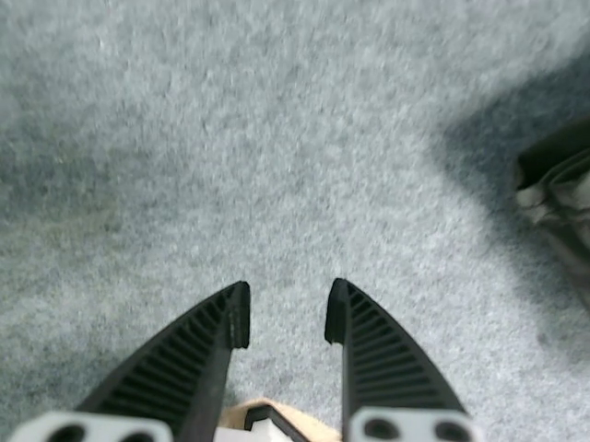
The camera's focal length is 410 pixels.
**Question:** is the dark shirt at (x=562, y=197) more distant from the lens than pixel (x=139, y=308)
A) No B) Yes
**Answer:** A)

**Question:** What is the distance between the dark shirt at (x=562, y=197) and pixel (x=513, y=133), measured point to point?
A) 0.211 m B) 0.055 m C) 0.108 m
**Answer:** B)

**Question:** Depth reading at pixel (x=513, y=133)?
A) 0.216 m B) 0.421 m
**Answer:** A)

**Question:** Report the depth value at pixel (x=343, y=266).
A) 0.221 m B) 0.334 m C) 0.146 m
**Answer:** A)

**Question:** Has pixel (x=538, y=144) got more than 0.09 m of space between it and the camera?
A) Yes B) No
**Answer:** A)

**Question:** Pixel (x=249, y=270) — depth?
A) 0.147 m B) 0.098 m C) 0.218 m D) 0.325 m
**Answer:** C)

**Question:** What is the distance between the camera and pixel (x=511, y=16)?
A) 0.093 m B) 0.208 m C) 0.062 m D) 0.139 m
**Answer:** B)

